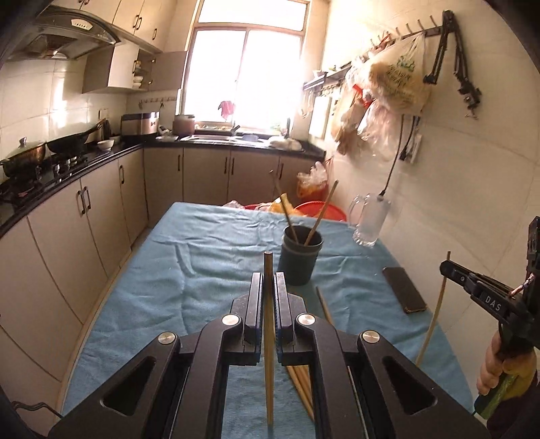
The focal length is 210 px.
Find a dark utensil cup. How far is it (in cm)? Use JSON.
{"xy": [299, 258], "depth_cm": 38.5}
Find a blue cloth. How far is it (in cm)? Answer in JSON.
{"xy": [197, 259], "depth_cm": 43.6}
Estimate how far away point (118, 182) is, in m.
1.093
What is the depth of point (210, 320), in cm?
30.9
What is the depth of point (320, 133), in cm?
156.1
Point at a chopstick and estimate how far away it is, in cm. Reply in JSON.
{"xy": [321, 214], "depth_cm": 42.7}
